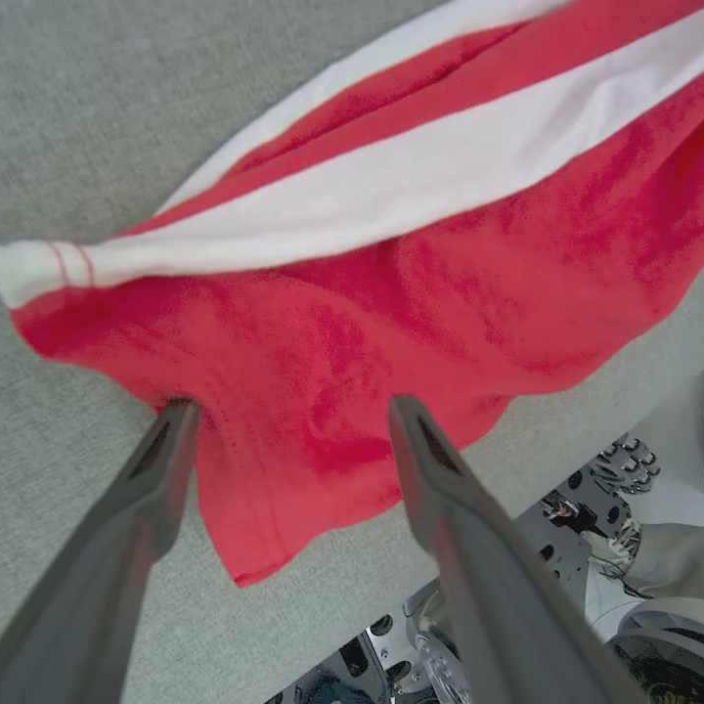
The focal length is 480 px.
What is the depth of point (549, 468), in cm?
24.3
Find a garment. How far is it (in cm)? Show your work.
Location: (572, 140)
Endpoints: (364, 49), (551, 391)
Size in the image = √((551 − 364)² + (391 − 49)²) = 390 px
Actual size ≈ 13.8 cm
Depth = focal length × actual size / size in the image = 480 × 13.8 / 390 = 17.0 cm
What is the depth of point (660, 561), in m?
0.694
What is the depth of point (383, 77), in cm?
14.7
